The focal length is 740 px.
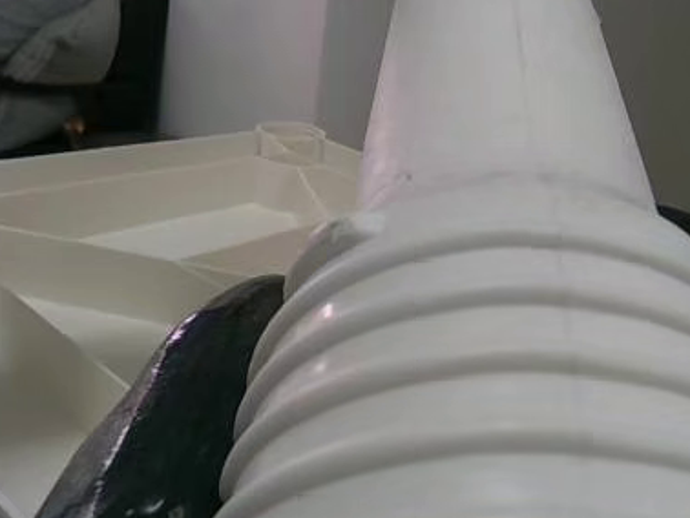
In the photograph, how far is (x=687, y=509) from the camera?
53 millimetres

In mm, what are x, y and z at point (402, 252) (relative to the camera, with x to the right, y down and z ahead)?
(5, -1, 61)

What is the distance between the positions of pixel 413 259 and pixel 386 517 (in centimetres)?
2.0

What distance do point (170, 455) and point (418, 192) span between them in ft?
0.10

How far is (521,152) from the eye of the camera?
66 millimetres

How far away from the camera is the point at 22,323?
240 millimetres

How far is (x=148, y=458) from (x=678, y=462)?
0.04 meters

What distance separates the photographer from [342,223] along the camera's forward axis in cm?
6.5

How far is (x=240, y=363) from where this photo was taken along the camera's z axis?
0.234ft

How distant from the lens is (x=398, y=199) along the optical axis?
0.07 meters

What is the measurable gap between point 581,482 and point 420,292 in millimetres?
19

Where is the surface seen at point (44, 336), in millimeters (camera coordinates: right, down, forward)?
(-89, 23, 230)

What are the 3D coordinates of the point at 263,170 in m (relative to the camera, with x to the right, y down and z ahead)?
(-0.044, -0.049, 0.409)

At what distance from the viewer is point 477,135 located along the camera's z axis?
2.65 inches

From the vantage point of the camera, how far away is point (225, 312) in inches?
3.03

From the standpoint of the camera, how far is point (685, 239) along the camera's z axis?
0.06 metres
